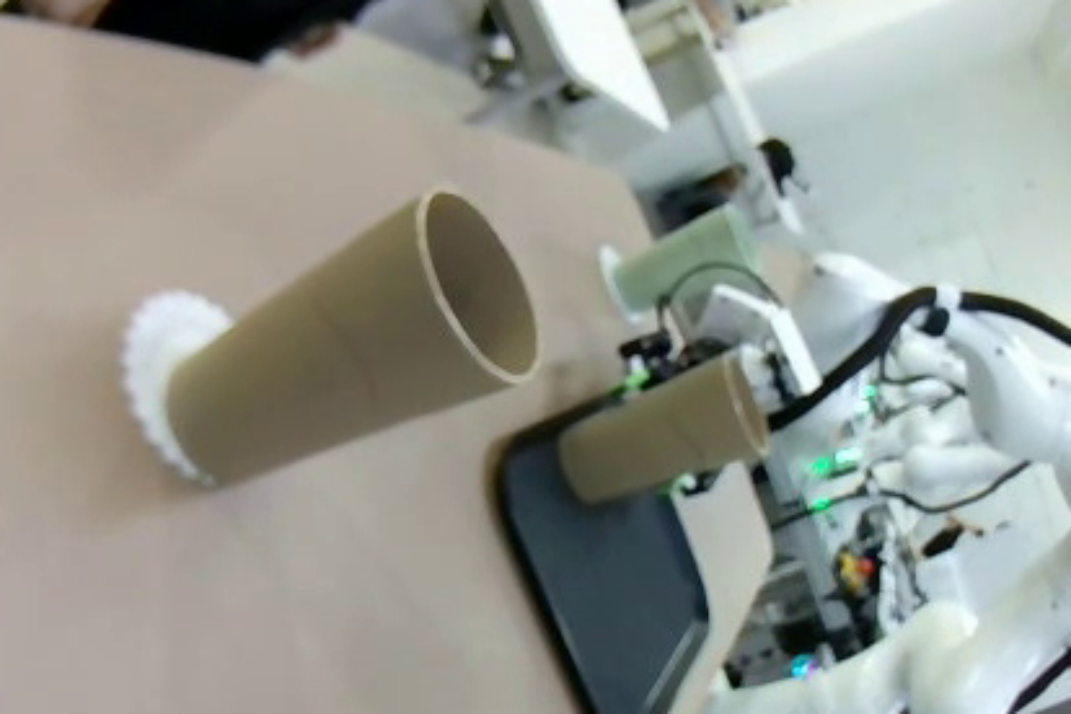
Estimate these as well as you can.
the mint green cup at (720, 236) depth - 100.7 cm
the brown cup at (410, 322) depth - 33.7 cm
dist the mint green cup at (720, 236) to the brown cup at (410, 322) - 72.3 cm
